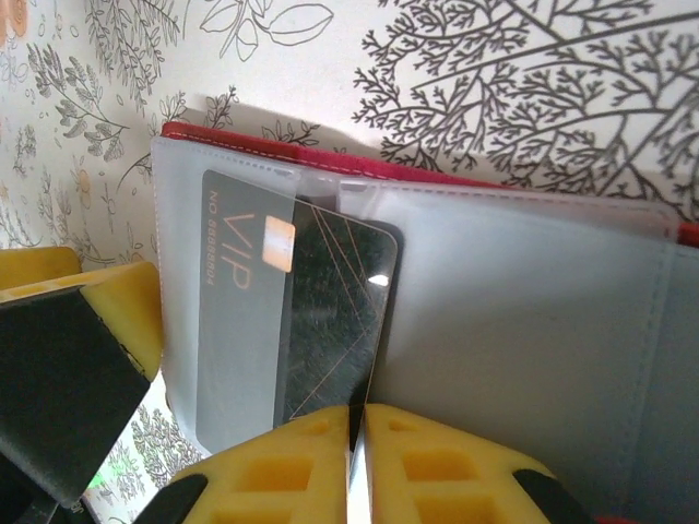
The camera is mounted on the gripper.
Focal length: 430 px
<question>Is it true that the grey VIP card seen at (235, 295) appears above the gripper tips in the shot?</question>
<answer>Yes.</answer>
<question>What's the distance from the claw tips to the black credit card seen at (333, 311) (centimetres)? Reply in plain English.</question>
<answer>Estimated at 2.6 cm.</answer>
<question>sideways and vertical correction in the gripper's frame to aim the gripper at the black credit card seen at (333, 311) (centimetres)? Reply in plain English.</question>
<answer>It's 0.5 cm to the left and 2.3 cm up.</answer>
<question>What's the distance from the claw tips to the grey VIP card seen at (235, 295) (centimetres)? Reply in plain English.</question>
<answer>Estimated at 4.4 cm.</answer>
